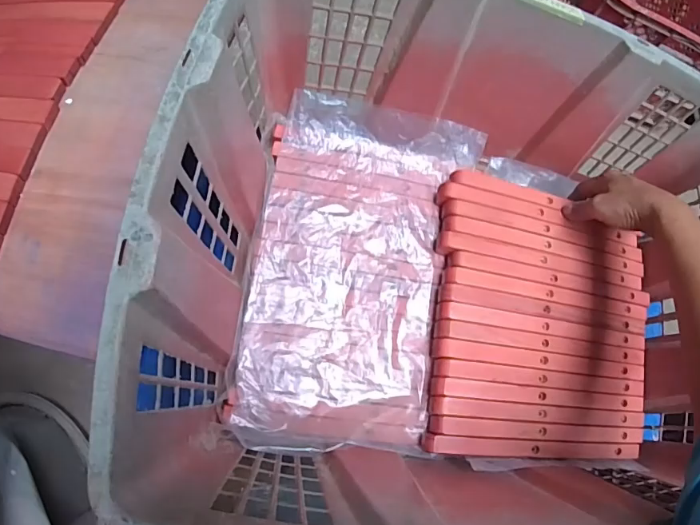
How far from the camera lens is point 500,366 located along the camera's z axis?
40.8cm

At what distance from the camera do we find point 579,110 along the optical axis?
0.418m

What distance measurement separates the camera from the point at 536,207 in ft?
1.504

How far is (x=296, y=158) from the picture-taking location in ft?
1.520

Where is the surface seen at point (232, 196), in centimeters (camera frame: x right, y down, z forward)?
(-9.4, -5.4, 38.2)

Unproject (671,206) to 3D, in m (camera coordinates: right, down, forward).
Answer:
(0.264, -0.056, 0.345)

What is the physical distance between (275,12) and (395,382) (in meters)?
0.332

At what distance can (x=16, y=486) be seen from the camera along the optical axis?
390 millimetres

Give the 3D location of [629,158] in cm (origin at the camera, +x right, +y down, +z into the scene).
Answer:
(29.7, -12.3, 46.5)

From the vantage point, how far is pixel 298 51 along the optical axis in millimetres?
405

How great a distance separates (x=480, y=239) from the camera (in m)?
0.438

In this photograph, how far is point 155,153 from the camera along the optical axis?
24.6cm

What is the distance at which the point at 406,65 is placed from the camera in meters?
0.401

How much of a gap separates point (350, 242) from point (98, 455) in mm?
293

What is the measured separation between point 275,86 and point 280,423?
307 millimetres
